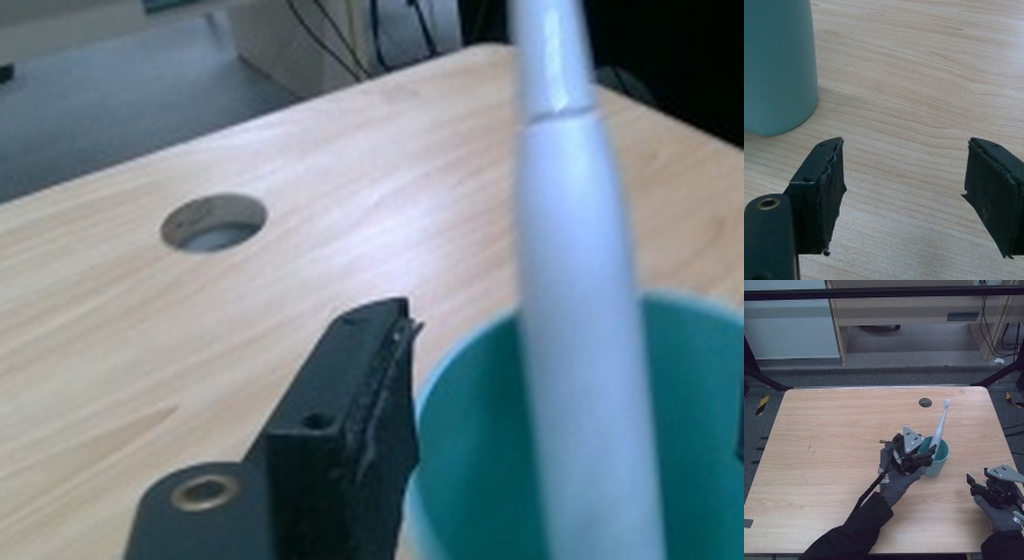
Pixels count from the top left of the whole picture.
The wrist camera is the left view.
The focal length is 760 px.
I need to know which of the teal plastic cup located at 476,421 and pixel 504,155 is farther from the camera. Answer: pixel 504,155
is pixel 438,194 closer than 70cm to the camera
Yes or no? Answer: Yes.
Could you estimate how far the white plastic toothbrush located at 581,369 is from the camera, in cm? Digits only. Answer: 14.3
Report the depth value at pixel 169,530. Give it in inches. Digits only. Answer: 2.6
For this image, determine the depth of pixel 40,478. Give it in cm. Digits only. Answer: 27.0
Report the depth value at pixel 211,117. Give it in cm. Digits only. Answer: 167.9
